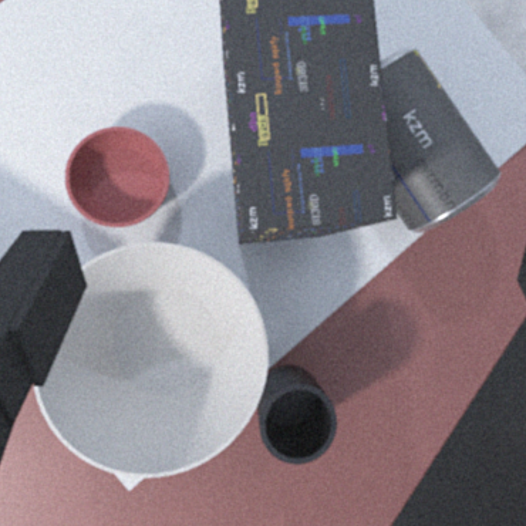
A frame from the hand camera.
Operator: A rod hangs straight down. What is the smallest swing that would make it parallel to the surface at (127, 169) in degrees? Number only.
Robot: 90
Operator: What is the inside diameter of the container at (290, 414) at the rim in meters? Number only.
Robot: 0.041
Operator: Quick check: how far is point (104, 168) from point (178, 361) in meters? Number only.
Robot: 0.147
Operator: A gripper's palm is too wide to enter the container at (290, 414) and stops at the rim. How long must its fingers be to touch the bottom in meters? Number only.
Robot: 0.065
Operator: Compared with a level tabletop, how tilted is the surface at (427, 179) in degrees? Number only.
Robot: 30
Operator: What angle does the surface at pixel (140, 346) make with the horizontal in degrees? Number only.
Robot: 0
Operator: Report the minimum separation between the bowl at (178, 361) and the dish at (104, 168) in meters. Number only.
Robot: 0.031
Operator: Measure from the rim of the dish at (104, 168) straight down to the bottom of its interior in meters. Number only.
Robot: 0.023
